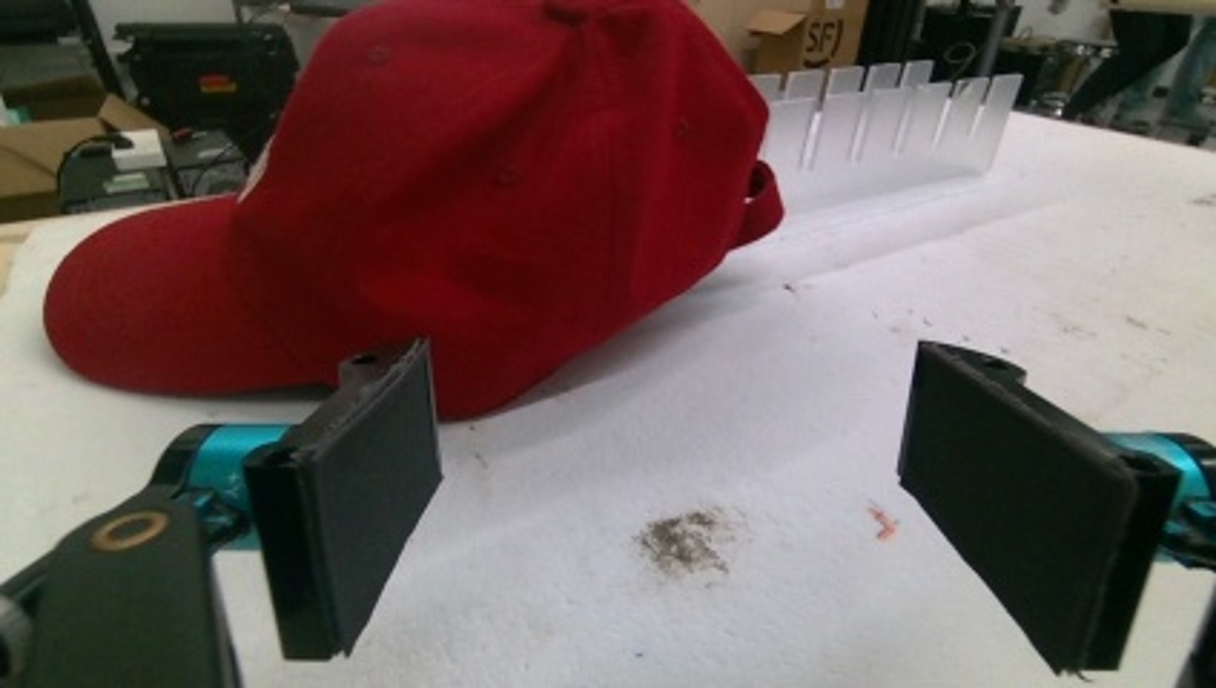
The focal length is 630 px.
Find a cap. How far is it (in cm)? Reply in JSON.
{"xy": [460, 187], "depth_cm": 18.7}
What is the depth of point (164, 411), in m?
0.203
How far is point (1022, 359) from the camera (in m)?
0.240
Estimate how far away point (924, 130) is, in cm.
37.5
